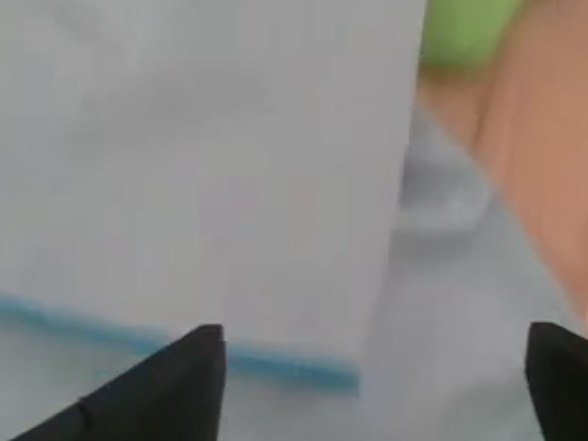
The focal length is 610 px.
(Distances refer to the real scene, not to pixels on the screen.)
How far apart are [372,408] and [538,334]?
104mm

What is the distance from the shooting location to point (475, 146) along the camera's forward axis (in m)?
0.25

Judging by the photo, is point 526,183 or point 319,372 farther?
point 526,183

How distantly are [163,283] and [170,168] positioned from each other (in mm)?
37

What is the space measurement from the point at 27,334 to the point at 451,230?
141mm

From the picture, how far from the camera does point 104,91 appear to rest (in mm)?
200

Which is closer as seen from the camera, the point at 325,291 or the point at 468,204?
the point at 325,291

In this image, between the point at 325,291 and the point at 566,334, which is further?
the point at 325,291

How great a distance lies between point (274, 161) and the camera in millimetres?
202

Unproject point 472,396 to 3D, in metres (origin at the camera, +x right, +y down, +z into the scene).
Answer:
(0.062, 0.061, 0.207)

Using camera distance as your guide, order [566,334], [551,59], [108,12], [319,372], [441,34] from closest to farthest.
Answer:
[566,334], [319,372], [108,12], [441,34], [551,59]

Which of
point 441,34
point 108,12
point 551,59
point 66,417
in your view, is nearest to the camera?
point 66,417

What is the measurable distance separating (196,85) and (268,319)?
81mm

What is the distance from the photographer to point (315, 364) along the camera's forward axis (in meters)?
0.19

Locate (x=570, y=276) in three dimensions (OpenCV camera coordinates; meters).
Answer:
(0.113, 0.023, 0.243)

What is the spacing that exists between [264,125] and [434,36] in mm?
81

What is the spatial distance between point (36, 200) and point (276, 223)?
73 mm

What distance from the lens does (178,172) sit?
0.20m

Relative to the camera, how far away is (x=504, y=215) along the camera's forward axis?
0.22 metres

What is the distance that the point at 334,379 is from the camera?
188 millimetres

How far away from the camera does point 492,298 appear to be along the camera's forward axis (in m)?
0.22

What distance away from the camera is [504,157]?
249mm

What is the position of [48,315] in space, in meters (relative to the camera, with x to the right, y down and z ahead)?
(-0.071, 0.028, 0.180)
